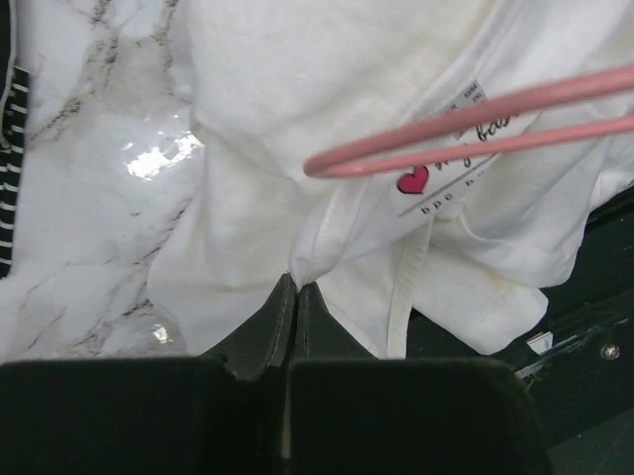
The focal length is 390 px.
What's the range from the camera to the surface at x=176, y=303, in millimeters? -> 202 millimeters
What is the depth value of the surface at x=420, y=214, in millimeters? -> 155 millimeters
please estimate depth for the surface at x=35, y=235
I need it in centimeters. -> 20.0 centimeters
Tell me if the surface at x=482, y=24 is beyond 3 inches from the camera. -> yes
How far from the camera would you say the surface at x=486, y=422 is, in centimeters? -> 3.1 centimeters
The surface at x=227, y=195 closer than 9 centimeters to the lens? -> no
